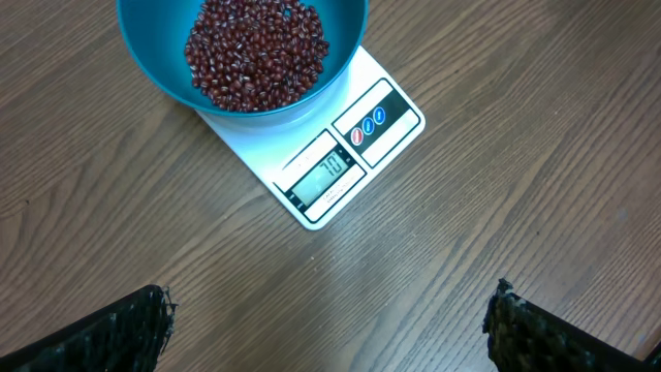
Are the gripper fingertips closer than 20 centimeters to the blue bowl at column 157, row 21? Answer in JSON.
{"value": false}

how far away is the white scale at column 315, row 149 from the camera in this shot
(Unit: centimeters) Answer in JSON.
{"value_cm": 29.8}

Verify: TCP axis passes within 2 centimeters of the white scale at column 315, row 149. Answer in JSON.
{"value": false}

